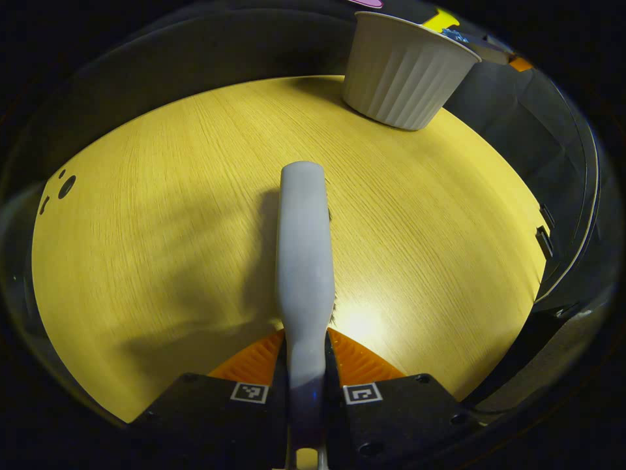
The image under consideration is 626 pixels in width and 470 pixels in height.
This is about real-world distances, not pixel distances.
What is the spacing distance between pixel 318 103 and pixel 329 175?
167 millimetres

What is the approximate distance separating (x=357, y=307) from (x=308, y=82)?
409 millimetres

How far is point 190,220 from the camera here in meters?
0.150

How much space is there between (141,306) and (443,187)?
350 mm

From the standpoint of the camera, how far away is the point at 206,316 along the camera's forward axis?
0.415ft

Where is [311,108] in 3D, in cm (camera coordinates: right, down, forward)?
(-0.1, -20.3, 24.4)

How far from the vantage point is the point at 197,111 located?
21.0cm

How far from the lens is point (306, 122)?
0.741ft

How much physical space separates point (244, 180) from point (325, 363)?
170mm

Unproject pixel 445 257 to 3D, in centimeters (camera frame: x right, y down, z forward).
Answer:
(13.6, 2.5, 18.1)

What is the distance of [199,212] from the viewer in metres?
0.154

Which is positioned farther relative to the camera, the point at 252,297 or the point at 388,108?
the point at 388,108

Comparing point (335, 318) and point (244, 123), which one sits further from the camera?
point (244, 123)

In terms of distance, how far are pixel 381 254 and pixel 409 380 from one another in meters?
0.121

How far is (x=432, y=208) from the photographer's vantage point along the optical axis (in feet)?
0.669

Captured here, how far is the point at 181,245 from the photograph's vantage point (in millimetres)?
141

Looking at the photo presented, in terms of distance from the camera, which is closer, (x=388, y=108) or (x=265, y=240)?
(x=265, y=240)

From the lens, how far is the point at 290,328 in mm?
99

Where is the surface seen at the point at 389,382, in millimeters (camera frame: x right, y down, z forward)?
(33, 70, 63)

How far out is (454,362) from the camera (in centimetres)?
13.9
